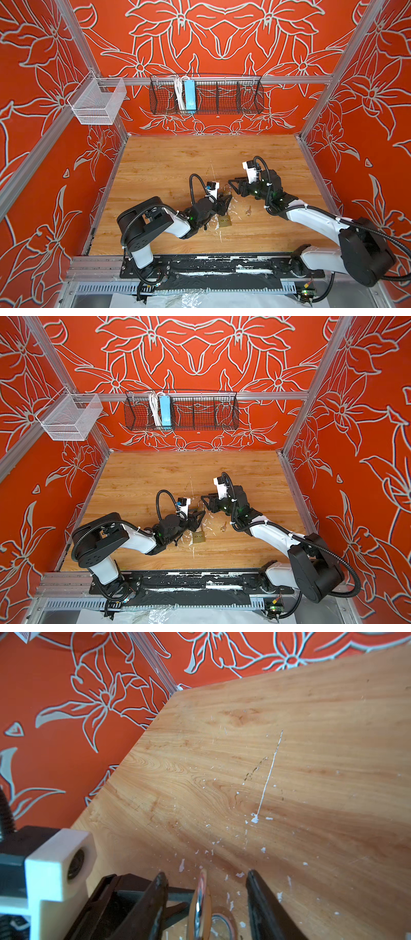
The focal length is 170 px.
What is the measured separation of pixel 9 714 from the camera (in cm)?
47.2

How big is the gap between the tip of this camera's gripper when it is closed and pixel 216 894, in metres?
0.172

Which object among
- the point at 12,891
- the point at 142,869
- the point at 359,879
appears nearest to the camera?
the point at 12,891

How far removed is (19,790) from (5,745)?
125mm

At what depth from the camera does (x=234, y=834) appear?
0.890 ft

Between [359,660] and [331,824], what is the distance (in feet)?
1.020

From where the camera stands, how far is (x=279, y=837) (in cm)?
23.5

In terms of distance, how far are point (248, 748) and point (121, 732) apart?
1.782 ft

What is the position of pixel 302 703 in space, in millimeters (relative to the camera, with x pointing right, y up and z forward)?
(192, 153, 333)

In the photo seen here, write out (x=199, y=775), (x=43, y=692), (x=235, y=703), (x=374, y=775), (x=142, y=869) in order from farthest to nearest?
(x=43, y=692), (x=235, y=703), (x=199, y=775), (x=142, y=869), (x=374, y=775)

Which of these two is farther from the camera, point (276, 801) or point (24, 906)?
point (276, 801)

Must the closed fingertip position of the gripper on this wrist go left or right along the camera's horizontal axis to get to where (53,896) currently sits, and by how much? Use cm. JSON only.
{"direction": "left", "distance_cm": 8.9}

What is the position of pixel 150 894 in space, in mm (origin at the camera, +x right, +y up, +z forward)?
(-24, -44, 77)

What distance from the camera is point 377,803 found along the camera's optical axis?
198 millimetres

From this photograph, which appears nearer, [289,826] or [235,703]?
[289,826]

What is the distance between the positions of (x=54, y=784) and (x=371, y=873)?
2.549 feet

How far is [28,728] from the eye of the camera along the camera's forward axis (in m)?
0.503

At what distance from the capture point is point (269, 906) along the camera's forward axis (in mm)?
69

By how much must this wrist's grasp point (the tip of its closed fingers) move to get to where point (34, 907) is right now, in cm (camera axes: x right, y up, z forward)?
(-10.0, -1.9, 0.9)

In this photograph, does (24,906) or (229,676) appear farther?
(229,676)

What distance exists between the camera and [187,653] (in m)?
0.582

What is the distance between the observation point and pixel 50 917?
0.116 metres

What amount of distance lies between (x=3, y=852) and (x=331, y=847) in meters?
0.279

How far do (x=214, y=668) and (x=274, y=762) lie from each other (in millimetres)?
435

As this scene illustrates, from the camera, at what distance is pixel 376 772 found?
0.214 meters

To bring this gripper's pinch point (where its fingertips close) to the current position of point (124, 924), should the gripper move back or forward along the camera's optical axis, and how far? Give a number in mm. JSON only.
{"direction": "back", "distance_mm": 32}

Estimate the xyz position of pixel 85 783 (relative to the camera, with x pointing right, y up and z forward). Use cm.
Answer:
(-43.2, 1.0, 63.1)
